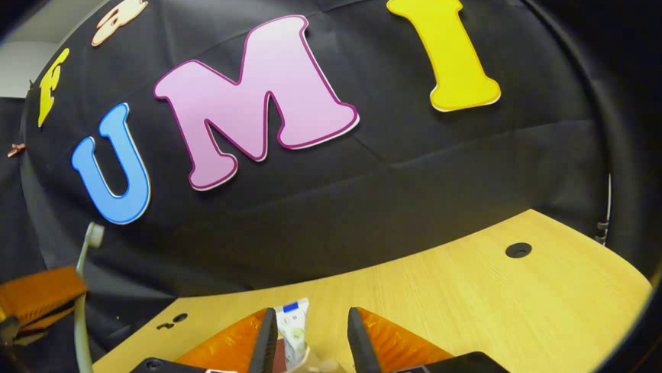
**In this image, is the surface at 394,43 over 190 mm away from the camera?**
Yes.

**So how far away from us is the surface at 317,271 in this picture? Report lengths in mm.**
Around 530 mm.

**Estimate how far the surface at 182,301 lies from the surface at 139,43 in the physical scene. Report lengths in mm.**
Around 884 mm.

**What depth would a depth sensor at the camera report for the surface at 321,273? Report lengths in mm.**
Around 531 mm.

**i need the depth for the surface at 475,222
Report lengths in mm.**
Around 472 mm.

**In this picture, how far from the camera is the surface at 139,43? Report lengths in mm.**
Around 366 mm.

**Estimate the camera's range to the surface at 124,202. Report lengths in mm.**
Around 457 mm.

